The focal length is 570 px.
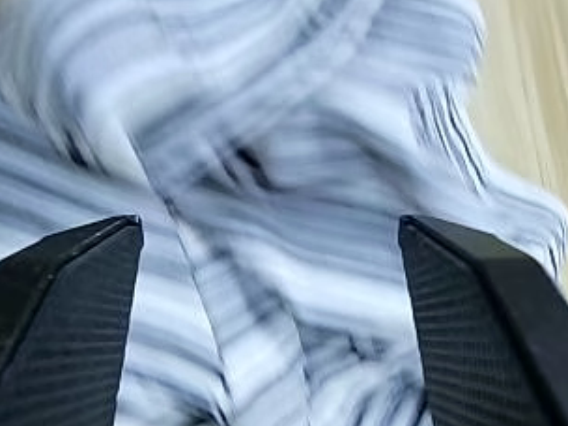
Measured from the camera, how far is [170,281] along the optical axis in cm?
15.3

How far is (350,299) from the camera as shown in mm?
180

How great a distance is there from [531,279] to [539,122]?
0.797 ft

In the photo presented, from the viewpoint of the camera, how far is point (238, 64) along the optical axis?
175 millimetres

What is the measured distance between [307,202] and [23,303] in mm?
122

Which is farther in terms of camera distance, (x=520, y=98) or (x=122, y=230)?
(x=520, y=98)

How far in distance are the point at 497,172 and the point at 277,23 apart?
4.73 inches

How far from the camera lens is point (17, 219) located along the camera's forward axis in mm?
137

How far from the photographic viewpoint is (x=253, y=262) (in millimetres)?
166

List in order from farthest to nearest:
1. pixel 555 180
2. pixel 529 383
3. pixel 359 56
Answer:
1. pixel 555 180
2. pixel 359 56
3. pixel 529 383

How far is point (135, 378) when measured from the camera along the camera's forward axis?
0.142 meters

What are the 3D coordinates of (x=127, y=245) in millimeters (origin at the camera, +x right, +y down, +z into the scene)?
(-26, 5, 96)

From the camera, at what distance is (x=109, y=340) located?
0.090m

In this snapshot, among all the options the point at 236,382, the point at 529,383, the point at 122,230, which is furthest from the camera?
the point at 236,382

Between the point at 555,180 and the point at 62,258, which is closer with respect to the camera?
the point at 62,258

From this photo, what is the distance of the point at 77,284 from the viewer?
0.077 m

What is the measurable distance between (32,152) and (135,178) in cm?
2.6

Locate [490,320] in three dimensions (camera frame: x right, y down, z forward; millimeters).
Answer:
(24, 12, 66)

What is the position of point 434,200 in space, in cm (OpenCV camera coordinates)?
(5.5, -0.4, 20.6)

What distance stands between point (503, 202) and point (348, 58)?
0.098 m

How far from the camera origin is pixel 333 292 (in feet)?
0.583

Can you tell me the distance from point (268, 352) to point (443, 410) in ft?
0.274

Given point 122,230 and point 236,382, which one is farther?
point 236,382
